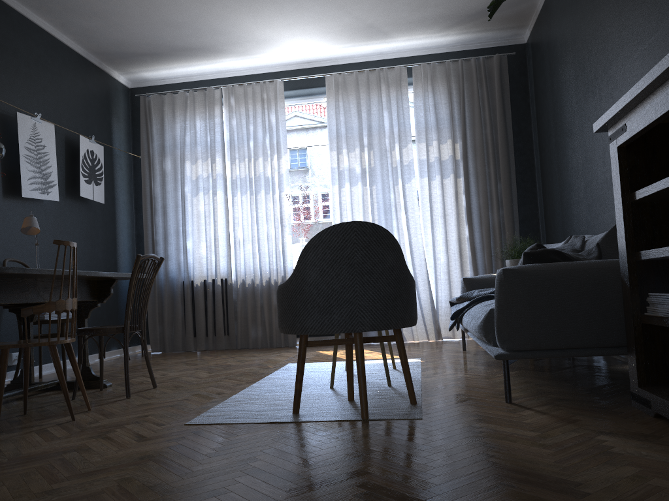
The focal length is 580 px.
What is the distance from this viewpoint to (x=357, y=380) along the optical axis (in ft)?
11.1

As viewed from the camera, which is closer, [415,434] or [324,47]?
[415,434]

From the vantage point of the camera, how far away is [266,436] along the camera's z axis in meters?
2.17

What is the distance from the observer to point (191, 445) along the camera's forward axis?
6.90 feet

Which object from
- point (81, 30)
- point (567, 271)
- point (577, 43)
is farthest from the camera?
point (81, 30)

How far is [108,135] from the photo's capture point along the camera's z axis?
598cm

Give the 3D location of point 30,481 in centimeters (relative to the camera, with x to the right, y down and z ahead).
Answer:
(-93, 68, 178)

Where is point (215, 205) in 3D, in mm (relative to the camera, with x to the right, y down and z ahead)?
(-1250, -566, 6074)

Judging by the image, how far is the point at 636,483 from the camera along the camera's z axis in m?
1.46

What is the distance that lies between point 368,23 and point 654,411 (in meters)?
4.36

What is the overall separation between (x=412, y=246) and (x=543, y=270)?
324 cm

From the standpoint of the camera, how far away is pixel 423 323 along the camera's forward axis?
5646 millimetres

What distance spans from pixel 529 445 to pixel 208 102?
206 inches

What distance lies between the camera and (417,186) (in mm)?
6188

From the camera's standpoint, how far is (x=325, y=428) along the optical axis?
2238 millimetres

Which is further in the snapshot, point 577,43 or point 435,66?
point 435,66

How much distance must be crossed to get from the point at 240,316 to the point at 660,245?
434 centimetres

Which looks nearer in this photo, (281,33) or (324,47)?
(281,33)

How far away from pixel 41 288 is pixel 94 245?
2.50 metres

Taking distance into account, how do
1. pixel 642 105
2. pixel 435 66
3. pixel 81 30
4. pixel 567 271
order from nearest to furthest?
pixel 642 105
pixel 567 271
pixel 81 30
pixel 435 66

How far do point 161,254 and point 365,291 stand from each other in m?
4.30

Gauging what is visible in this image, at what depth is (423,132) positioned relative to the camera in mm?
5815

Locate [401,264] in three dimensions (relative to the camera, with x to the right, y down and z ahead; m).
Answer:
(0.29, 0.02, 2.49)
